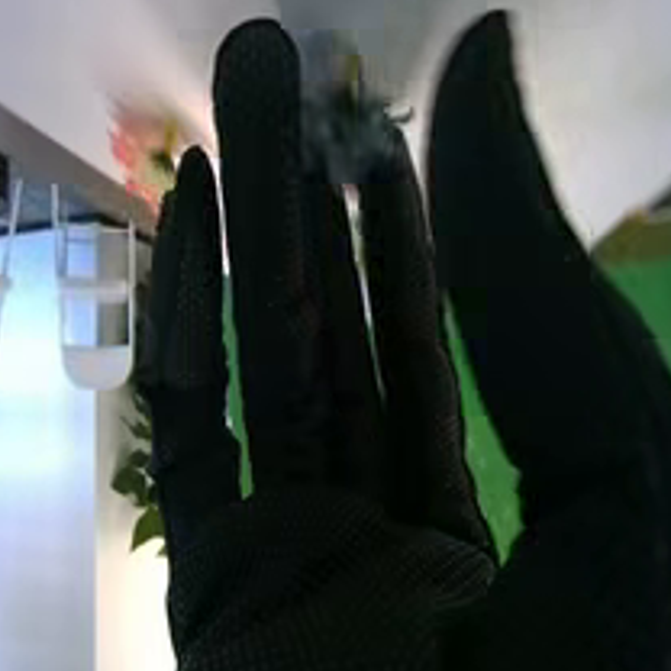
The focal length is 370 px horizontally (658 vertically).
Estimate how far from the lens the point at 20,140 is.
1: 0.08 metres 2: 0.50 metres 3: 0.27 metres 4: 0.15 metres

4

Find the depth of the point at 72,366.
1: 1.14 metres 2: 2.48 metres

2

Depth estimate for the point at 220,37, please.
1: 0.12 metres 2: 0.06 metres

1

The point at 108,327 — depth?
1: 2.58 metres 2: 0.97 metres 3: 1.58 metres 4: 0.59 metres

1

In this picture, how far from the camera is the point at 117,324?
1: 2.64 metres 2: 1.45 metres

1

